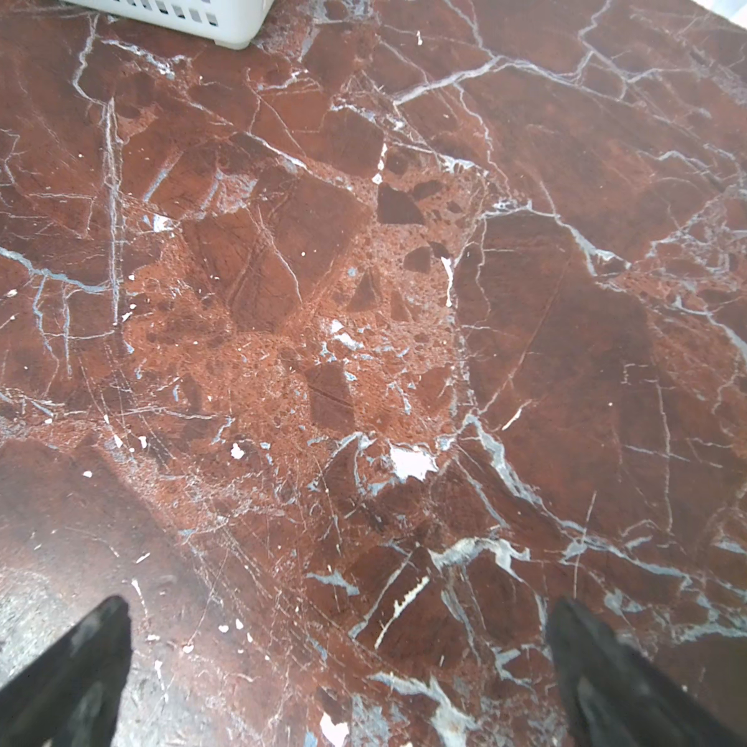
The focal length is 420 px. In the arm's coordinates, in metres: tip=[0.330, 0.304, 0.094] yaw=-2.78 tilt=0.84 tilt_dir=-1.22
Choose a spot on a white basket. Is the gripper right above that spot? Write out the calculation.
White basket: at (220, 27)
Where the gripper would land: (327, 587)
Gap right in the image ≈ -0.064 m
Gap up in the image ≈ 0.287 m
Image right, in the arm's axes = (cos(yaw), sin(yaw)) = (cos(-2.78), sin(-2.78)) = (-0.935, -0.354)
Image up, in the arm's axes = (-sin(yaw), cos(yaw)) = (0.354, -0.935)
Move = gap right × image right + gap up × image up = -0.064 × (-0.935, -0.354) + 0.287 × (0.354, -0.935) = (0.161, -0.246) m
New position = tip + move = (0.330, 0.304) + (0.161, -0.246) = (0.491, 0.058) m
Distance to move = √(0.161² + (-0.246)²) = 0.294 m
Lined up (within 0.02 m)? 0.294 ≥ 0.02, so no
